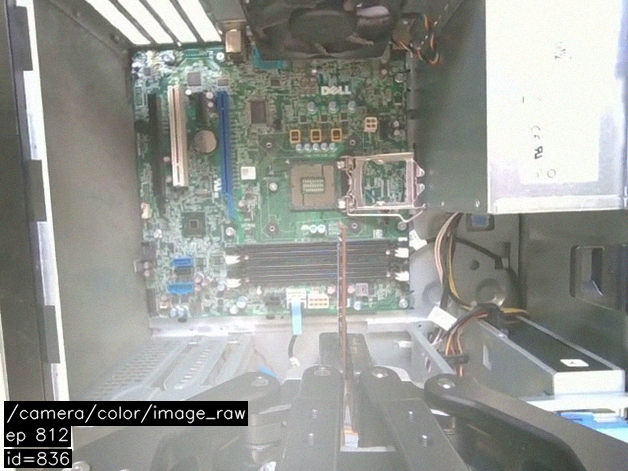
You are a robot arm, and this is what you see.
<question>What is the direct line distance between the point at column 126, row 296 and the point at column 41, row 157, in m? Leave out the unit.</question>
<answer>0.156</answer>
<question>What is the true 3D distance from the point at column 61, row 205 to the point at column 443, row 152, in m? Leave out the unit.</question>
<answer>0.262</answer>
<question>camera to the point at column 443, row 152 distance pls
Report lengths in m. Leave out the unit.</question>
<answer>0.280</answer>
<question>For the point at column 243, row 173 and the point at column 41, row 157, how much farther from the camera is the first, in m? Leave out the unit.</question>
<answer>0.150</answer>
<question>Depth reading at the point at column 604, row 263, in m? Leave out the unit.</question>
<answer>0.215</answer>
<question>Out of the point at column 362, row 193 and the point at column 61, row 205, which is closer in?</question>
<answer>point at column 61, row 205</answer>
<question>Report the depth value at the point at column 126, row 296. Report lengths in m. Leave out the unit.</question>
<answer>0.324</answer>
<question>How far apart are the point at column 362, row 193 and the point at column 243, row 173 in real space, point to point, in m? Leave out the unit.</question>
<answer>0.108</answer>
